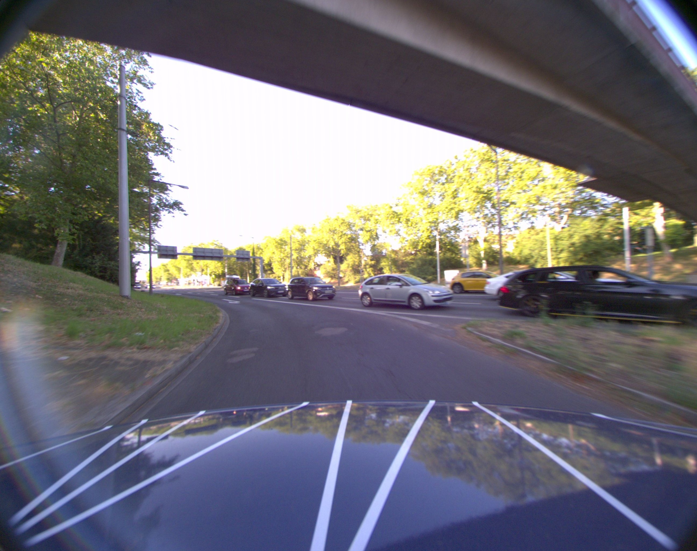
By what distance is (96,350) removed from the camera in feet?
14.3

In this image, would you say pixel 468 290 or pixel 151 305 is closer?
pixel 151 305

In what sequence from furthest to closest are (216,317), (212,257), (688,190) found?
(212,257) > (688,190) > (216,317)

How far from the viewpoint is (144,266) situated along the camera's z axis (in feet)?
72.7

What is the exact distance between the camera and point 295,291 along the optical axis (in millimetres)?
16620

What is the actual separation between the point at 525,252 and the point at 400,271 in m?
26.7

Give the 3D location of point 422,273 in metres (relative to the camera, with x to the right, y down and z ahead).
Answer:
(14.22, -0.99, 47.91)

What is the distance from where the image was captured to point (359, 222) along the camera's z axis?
59.0 meters

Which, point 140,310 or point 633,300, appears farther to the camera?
point 140,310

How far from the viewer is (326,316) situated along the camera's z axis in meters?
9.83

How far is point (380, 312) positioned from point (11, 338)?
9.27 meters

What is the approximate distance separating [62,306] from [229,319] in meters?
4.58

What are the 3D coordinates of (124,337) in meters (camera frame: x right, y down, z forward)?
(-4.83, 1.27, 5.25)

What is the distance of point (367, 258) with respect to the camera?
222ft

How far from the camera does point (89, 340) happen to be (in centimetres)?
480

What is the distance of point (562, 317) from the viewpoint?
20.6 feet

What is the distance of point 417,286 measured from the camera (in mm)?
9738

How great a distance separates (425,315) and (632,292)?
497 cm

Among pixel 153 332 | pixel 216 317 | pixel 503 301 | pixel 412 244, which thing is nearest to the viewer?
pixel 153 332

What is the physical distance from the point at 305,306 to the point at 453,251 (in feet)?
143

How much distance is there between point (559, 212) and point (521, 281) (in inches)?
1557

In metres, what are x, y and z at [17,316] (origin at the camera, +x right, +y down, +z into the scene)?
(-6.86, 0.79, 5.05)

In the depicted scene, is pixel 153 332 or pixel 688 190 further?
pixel 688 190
